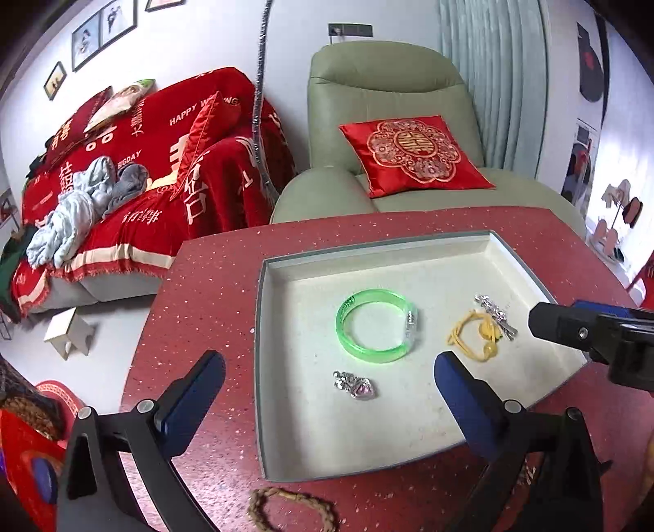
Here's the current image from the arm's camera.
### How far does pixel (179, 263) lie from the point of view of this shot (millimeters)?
333 millimeters

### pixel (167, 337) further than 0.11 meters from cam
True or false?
true

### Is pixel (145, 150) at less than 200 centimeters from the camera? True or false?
true

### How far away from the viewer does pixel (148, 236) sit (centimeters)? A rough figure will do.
68 centimeters

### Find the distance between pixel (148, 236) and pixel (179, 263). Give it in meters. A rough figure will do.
0.53 meters

